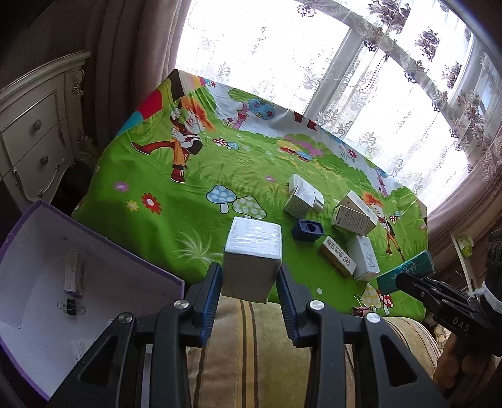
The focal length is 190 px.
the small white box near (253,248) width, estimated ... 3.3 centimeters
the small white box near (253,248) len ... 5.5 centimeters
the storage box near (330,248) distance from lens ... 30.4 centimeters
